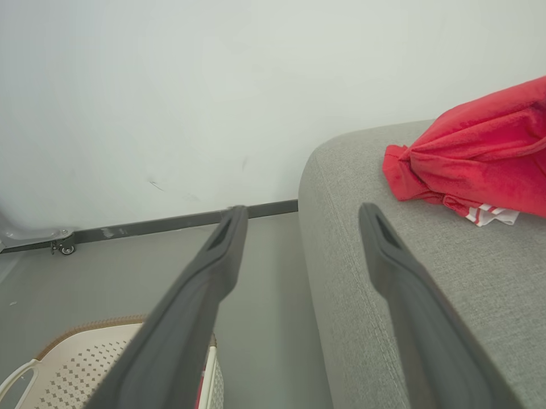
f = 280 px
Length of the straight line joining pixel (467,176) and pixel (131,304) (centimetres)?
Approx. 76.9 cm
Length of the straight line joining pixel (310,330) and pixel (6,216) (centimetres)?
Approx. 97.9 cm
Length of the straight line joining pixel (397,389) and pixel (257,28) (centimetres)?
Approx. 69.4 cm
Depth of pixel (6,216) from the viewer (centimetres)?
Approx. 88.2 cm
What's the camera depth reading for pixel (131,304) (centimetres)?
Approx. 72.4 cm
hey which is further back, pixel (257,28) or pixel (323,273)
Pixel (257,28)
Could you estimate how far pixel (310,330) is from the camera (centimetres)?
Approx. 58.8 cm
